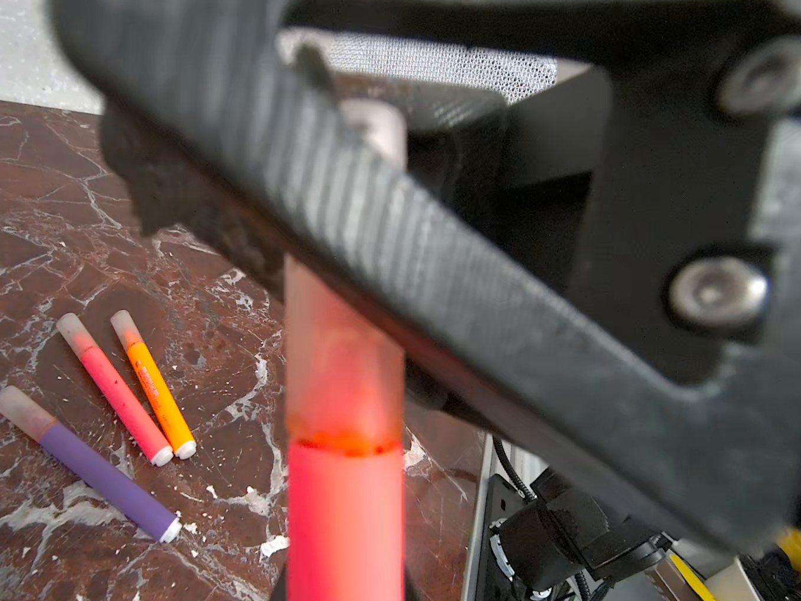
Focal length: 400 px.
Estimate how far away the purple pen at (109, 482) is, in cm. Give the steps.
Physical size ≈ 13.4 cm
Edge pixels: (0, 394), (175, 536)
Apparent size = √((175 − 0)² + (536 − 394)²) = 225 px
Depth = focal length × physical size ÷ apparent size = 400 × 13.4 ÷ 225 = 23.8 cm
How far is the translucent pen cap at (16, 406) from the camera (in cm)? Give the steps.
Physical size ≈ 3.6 cm
Edge pixels: (0, 393), (46, 431)
Apparent size = √((46 − 0)² + (431 − 393)²) = 60 px
Depth = focal length × physical size ÷ apparent size = 400 × 3.6 ÷ 60 = 24.0 cm
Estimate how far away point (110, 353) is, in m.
0.315
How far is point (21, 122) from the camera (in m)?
0.461
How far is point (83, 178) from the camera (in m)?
0.454
